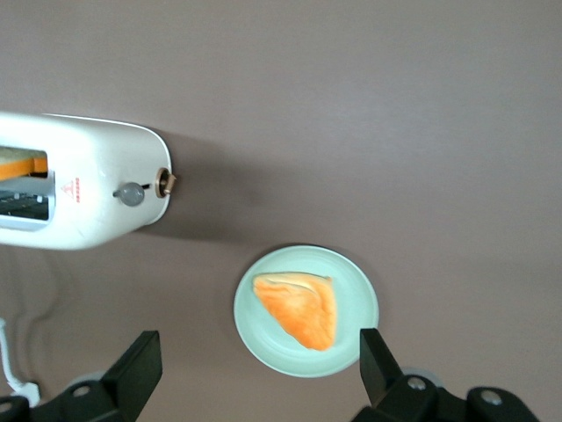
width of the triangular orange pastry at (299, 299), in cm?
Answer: Just about 9.2 cm.
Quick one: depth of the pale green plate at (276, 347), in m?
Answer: I'd estimate 0.498 m.
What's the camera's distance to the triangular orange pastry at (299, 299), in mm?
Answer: I'd estimate 447 mm.
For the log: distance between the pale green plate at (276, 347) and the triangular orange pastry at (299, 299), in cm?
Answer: Close to 10.5 cm.
